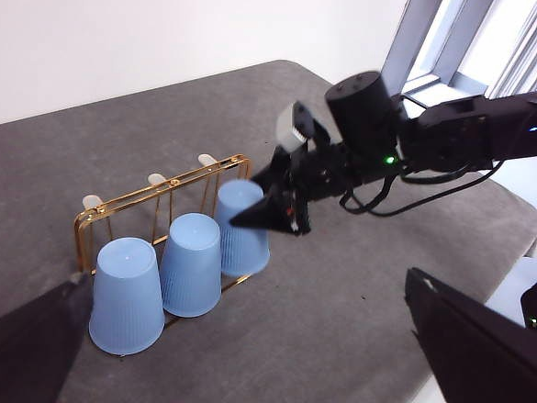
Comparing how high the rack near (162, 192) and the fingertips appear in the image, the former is higher.
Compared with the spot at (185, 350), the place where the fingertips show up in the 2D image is higher.
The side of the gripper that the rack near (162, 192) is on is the left.
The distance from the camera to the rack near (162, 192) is 18.6 in.
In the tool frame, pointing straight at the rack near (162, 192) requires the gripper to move down.
